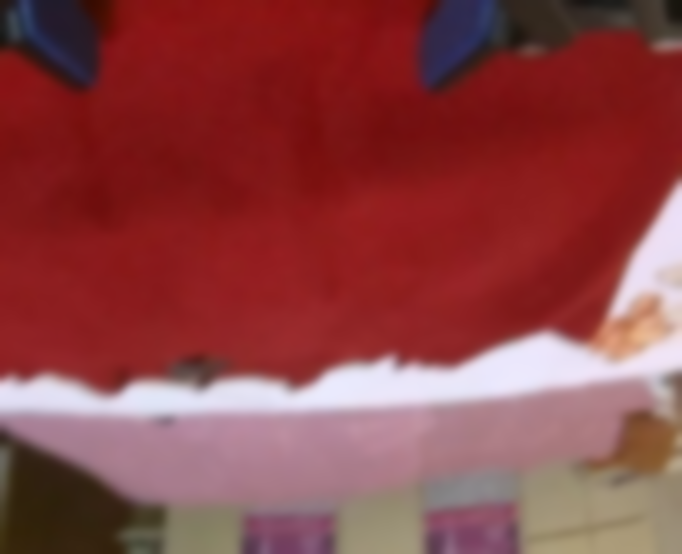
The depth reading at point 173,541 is 2424 millimetres.
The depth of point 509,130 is 186 millimetres.
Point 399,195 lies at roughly 204 millimetres from the camera.
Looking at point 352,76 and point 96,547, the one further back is point 96,547.
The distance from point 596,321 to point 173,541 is 2536 millimetres.
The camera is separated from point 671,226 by 279 millimetres.
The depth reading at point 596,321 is 302 millimetres.
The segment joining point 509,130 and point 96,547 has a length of 3290 millimetres.
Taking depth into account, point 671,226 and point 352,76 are 198 millimetres apart.
